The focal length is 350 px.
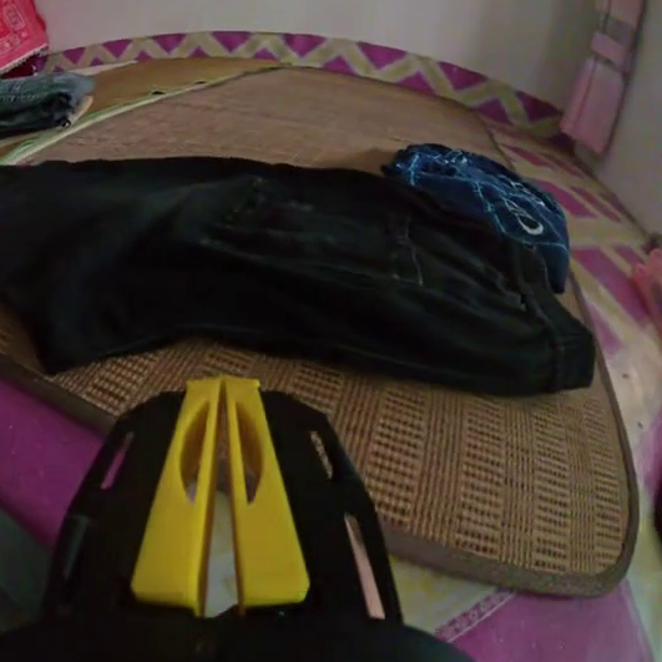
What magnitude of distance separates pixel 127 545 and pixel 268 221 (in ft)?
1.201

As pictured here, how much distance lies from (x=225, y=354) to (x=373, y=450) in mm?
142

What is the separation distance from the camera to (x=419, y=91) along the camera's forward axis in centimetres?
172.6

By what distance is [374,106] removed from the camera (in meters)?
1.147

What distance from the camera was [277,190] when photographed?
0.444 m

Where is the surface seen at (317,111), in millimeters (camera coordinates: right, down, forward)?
(-5, -634, 947)

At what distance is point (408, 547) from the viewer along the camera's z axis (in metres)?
0.210

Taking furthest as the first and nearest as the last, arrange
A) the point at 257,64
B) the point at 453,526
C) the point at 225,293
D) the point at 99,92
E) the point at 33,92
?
the point at 257,64 > the point at 99,92 > the point at 33,92 > the point at 225,293 > the point at 453,526

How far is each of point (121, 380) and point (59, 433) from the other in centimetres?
6.7

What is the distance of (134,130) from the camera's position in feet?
2.193

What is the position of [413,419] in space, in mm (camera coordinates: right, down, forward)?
(67, 67, 278)

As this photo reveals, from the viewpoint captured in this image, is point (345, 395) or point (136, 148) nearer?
point (345, 395)

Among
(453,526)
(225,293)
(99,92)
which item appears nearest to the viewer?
(453,526)

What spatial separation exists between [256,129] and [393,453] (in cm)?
75.1

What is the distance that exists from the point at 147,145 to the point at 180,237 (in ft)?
1.476

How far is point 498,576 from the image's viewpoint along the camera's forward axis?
206 millimetres

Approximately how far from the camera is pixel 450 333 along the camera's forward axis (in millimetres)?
304

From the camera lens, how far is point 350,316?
0.302 metres

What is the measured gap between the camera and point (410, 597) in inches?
7.45

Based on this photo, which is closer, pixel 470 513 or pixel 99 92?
pixel 470 513

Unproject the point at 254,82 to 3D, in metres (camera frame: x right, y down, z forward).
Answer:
(-0.231, -0.985, 1.215)

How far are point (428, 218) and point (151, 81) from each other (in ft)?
4.521

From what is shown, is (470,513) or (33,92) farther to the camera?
(33,92)
